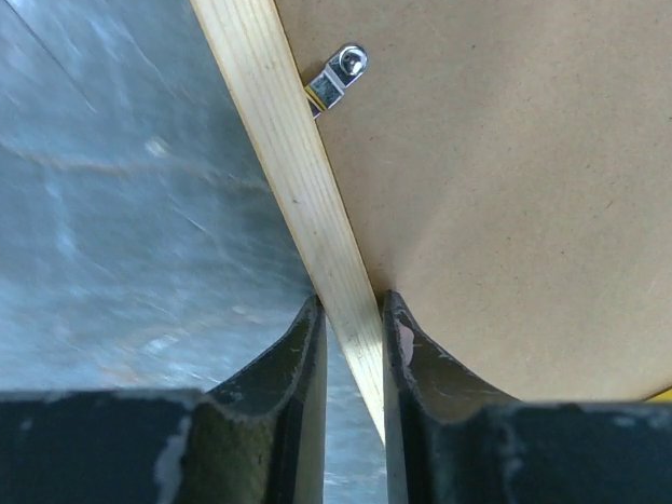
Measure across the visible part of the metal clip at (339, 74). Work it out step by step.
Physical span: about 1.9 cm
Opposite edges: (311, 106), (362, 48)
Span in pixels = sqrt((362 - 311)^2 + (106 - 48)^2) = 77 px
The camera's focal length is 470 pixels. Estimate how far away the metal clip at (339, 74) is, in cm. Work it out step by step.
Distance from the camera = focal length * physical span / span in pixels = 470 * 1.9 / 77 = 11.6 cm
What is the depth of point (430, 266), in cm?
15.8
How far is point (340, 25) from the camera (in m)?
0.111
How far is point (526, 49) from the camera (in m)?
0.127
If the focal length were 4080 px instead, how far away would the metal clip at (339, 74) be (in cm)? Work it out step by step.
Distance from the camera = focal length * physical span / span in pixels = 4080 * 1.9 / 77 = 100.7 cm
